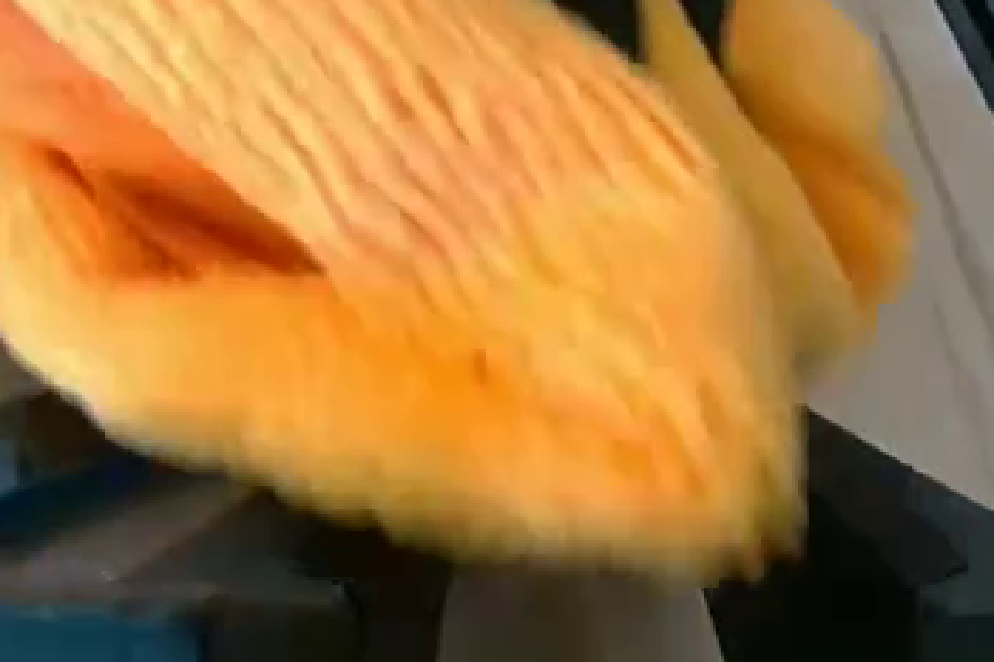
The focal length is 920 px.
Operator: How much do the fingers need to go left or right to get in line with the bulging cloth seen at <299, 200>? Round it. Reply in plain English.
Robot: Seen from the wrist camera, the bulging cloth seen at <299, 200> is offset from the fingertips by 2 centimetres left.
